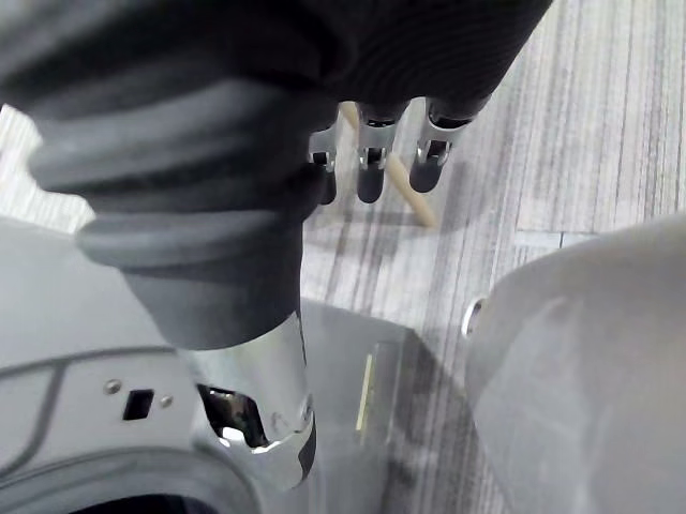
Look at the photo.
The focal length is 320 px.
whats closer to the camera the point at <645, 265> or the point at <17, 278> Looking at the point at <645, 265> and the point at <17, 278>, what sits nearer the lens is the point at <645, 265>.
Which is farther from the spot the photo was taken from, the point at <278, 281> or the point at <160, 339>? As for the point at <278, 281> and the point at <160, 339>, the farther away is the point at <160, 339>.
What is the distance between the camera and the point at <540, 243> (mm)? Looking through the camera, the point at <540, 243> is about 470 millimetres away.
Measure the straight-line distance from the point at <217, 18> to the point at <645, 265>. Measure in mm. The point at <217, 18> and the point at <645, 265> are 133 millimetres apart.
Give me the range from the camera to the point at <116, 121>. Measure in mm. In camera coordinates, the point at <116, 121> has a depth of 43 millimetres.
